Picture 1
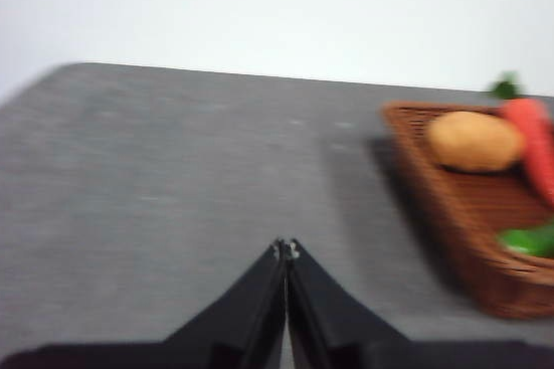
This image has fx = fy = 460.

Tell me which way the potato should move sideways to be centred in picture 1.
Left.
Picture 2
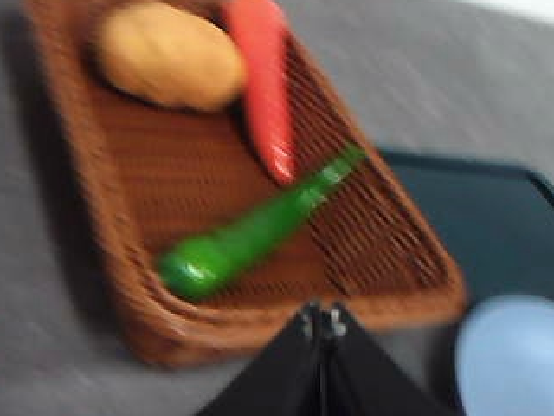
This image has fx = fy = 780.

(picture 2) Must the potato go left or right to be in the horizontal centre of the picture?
Right.
